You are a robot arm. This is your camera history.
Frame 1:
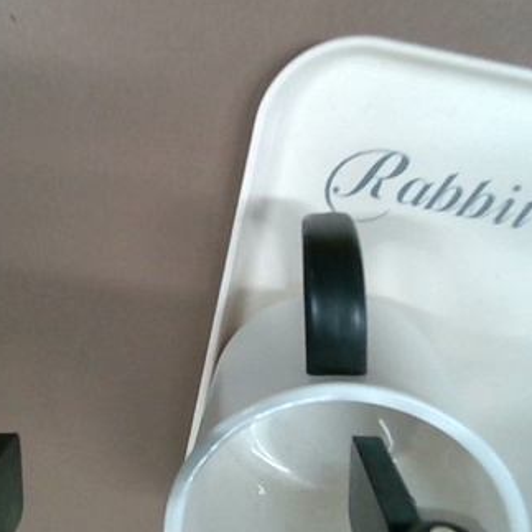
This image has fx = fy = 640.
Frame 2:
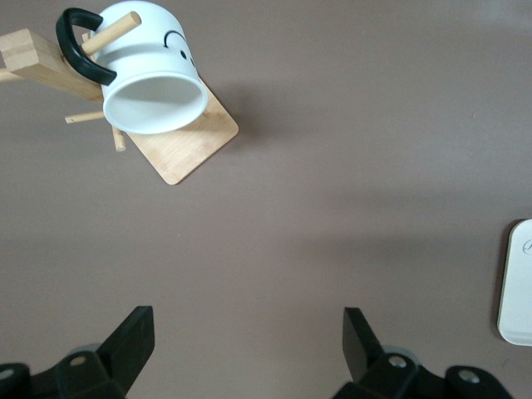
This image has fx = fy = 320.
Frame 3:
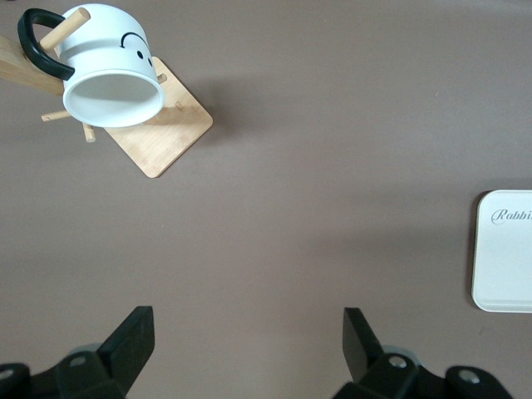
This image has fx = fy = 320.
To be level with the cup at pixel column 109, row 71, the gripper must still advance 14.3 cm.
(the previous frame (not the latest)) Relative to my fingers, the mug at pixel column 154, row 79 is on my left.
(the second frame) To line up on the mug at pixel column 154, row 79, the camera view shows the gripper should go up.
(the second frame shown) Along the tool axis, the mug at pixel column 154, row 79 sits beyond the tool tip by 14.1 cm.
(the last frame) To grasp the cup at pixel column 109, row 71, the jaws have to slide left.
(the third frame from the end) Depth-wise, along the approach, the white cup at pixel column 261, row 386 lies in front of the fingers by 0.8 cm.
